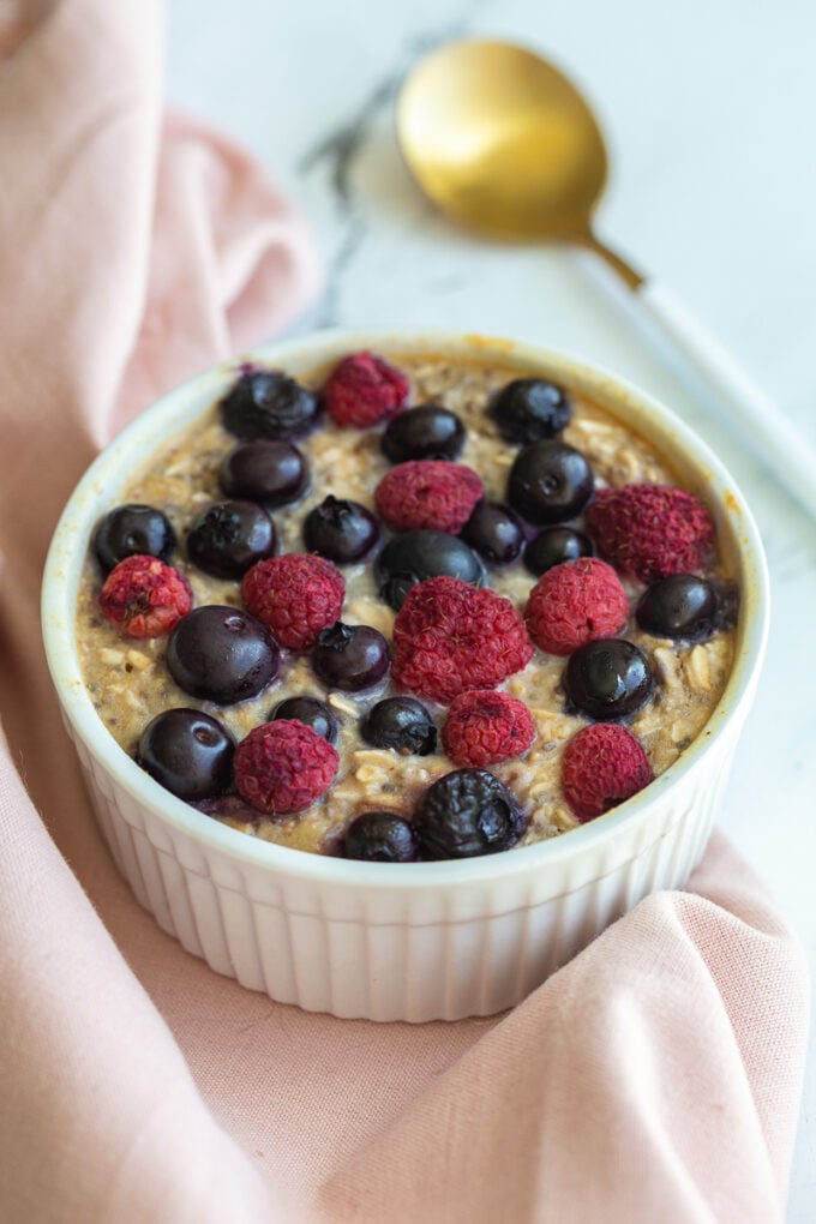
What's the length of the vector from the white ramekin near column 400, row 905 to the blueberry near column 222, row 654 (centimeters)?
4.5 centimeters
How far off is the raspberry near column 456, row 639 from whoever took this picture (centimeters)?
34.6 centimeters
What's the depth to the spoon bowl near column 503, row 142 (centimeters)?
45.9 centimeters
